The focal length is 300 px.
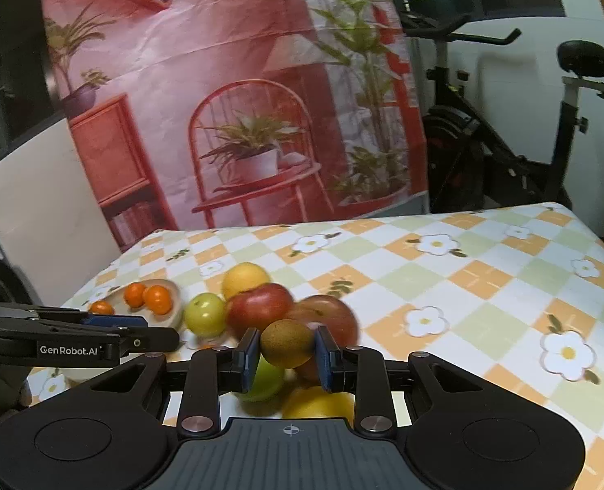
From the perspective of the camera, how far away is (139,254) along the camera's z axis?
59.1 centimetres

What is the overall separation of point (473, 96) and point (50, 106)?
1.925 m

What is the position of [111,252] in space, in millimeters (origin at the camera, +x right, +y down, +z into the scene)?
(-815, 23, 1125)

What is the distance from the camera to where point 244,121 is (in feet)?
2.923

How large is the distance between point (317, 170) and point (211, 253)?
64.5cm

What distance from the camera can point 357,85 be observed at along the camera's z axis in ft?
3.252

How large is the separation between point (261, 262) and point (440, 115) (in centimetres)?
110.4

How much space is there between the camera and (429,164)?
1275 millimetres

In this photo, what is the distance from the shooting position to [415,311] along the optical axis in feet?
0.876

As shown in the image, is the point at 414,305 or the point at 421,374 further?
the point at 414,305

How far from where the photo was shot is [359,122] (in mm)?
1044

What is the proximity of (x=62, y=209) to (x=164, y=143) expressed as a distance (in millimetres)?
624

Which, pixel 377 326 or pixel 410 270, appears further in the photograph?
pixel 410 270

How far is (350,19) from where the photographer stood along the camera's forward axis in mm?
882

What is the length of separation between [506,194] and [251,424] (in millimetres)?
1258

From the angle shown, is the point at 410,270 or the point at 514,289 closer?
the point at 514,289

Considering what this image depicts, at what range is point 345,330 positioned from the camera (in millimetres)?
205

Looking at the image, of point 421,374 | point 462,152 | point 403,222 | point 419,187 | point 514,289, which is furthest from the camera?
point 419,187

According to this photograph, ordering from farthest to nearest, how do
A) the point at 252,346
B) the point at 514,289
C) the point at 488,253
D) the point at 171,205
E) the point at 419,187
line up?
the point at 419,187 > the point at 171,205 > the point at 488,253 > the point at 514,289 > the point at 252,346

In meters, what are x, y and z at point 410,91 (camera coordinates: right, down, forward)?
(0.442, -0.627, 1.068)

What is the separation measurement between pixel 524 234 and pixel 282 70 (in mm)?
854

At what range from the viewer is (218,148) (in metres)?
0.888

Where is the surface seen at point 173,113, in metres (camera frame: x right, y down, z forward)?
(-0.378, -0.400, 0.791)
